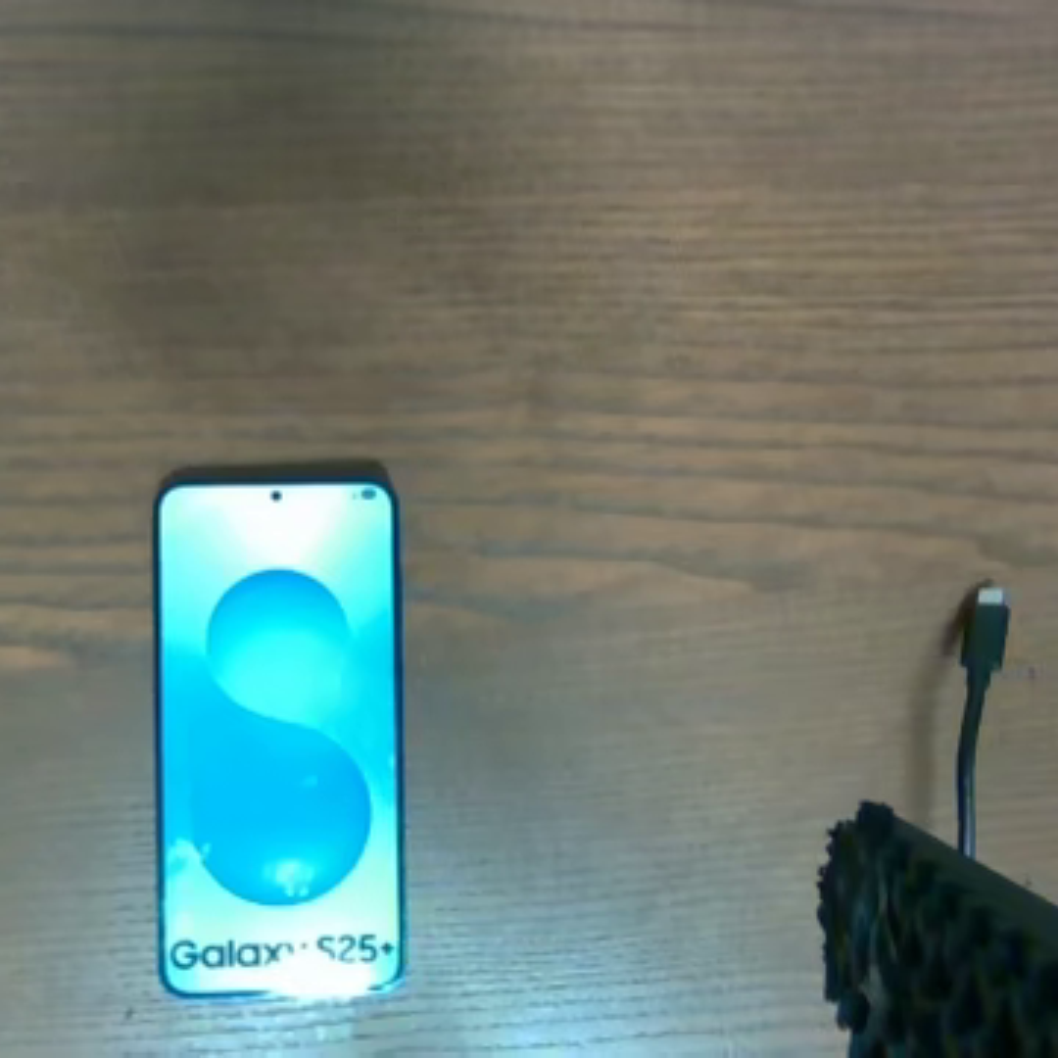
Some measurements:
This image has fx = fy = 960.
Question: Looking at the phone @ x=274, y=533, how wide is it?
Answer: 7.2 centimetres

Question: Could you tell me how long the phone @ x=274, y=533 is in the real world?
Answer: 16.1 centimetres

